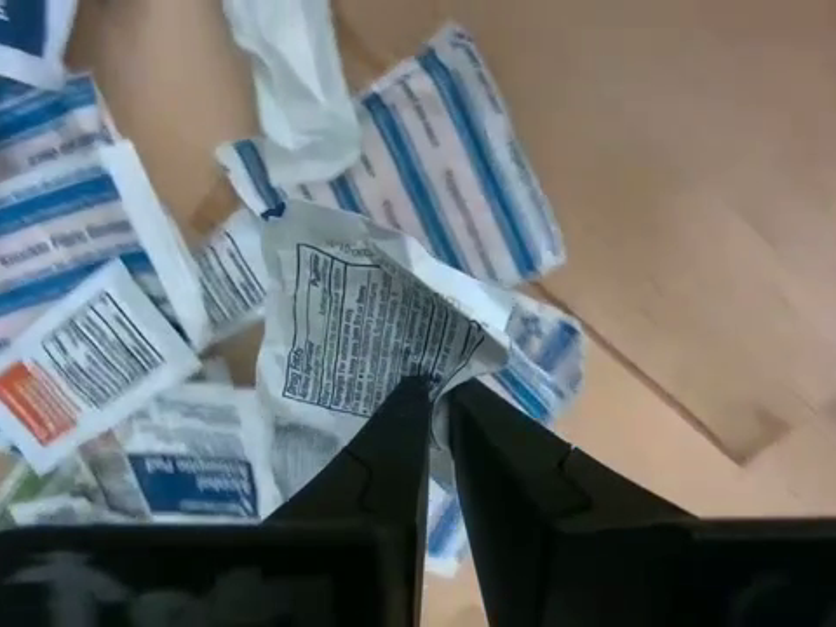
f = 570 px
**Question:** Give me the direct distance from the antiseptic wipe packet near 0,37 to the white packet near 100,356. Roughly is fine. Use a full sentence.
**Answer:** The antiseptic wipe packet near 0,37 and the white packet near 100,356 are 0.07 metres apart.

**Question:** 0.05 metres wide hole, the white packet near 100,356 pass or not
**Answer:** Yes

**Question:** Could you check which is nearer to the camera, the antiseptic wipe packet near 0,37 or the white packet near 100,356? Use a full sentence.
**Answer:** Comparing the antiseptic wipe packet near 0,37 and the white packet near 100,356, the smaller distance from the camera belongs to the antiseptic wipe packet.

